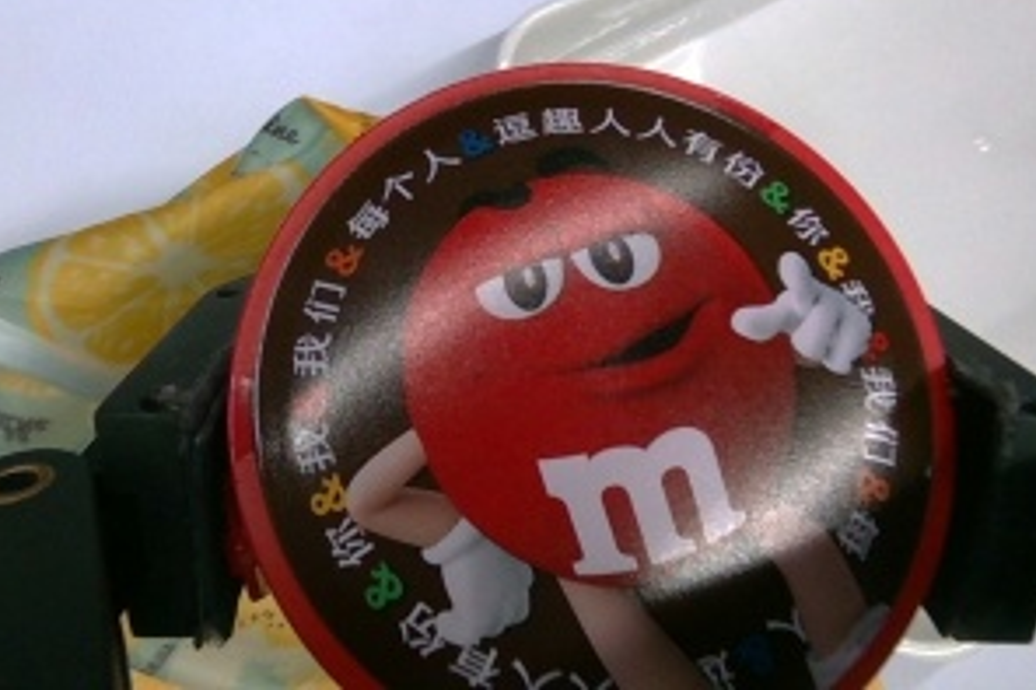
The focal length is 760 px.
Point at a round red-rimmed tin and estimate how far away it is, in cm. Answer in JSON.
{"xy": [523, 253], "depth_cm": 7.1}
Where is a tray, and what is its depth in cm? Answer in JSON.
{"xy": [960, 12], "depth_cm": 29.2}
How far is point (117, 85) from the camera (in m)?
0.262
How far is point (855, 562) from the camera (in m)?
0.068
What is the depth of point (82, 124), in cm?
25.7
